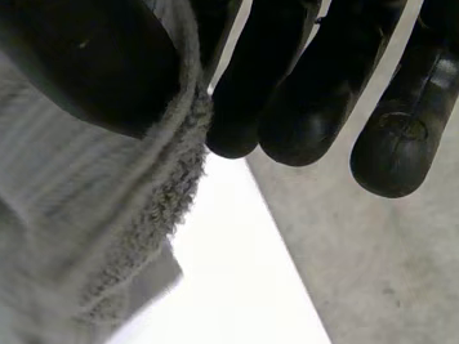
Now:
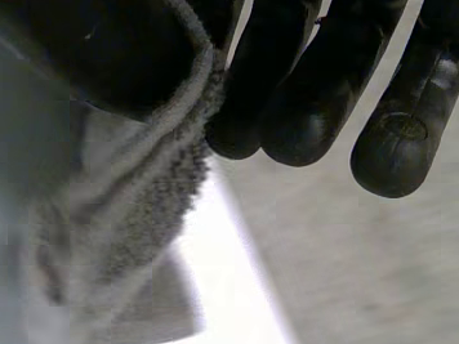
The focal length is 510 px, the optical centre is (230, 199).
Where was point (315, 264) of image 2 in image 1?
[337, 254]
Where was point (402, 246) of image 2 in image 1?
[413, 239]
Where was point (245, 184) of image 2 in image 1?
[276, 185]
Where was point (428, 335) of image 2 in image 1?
[437, 316]
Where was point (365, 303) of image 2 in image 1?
[381, 288]
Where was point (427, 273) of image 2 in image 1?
[435, 263]
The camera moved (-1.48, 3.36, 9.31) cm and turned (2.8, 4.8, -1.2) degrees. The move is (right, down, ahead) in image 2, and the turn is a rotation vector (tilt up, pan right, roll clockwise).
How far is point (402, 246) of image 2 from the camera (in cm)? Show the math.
Match in image 1: (413, 239)
Lens distortion: small
Without the rotation = (413, 239) rotated by (-2.8, -4.8, 1.2) degrees = (366, 266)
Disparity in x = 366 - 402 = -36 px
Pixels from centre = 366 - 230 = 136 px
Depth = (focal length · move right - pixels from centre · move ahead) / disparity = (510 · (-1.48) - 136 · 9.31) / (-36) = (-754.8 - 1266.16) / (-36) = -2020.96 / (-36) = 56.1 cm
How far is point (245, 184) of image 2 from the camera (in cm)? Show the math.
Match in image 1: (276, 185)
Lens distortion: small
Without the rotation = (276, 185) rotated by (-2.8, -4.8, 1.2) degrees = (233, 210)
Disparity in y = 210 - 184 = 26 px
Pixels from centre = 210 - 199 = 11 px
Depth = (focal length · move down - pixels from centre · move ahead) / disparity = (510 · 3.36 - 11 · 9.31) / 26 = (1713.6 - 102.41) / 26 = 1611.19 / 26 = 62.0 cm
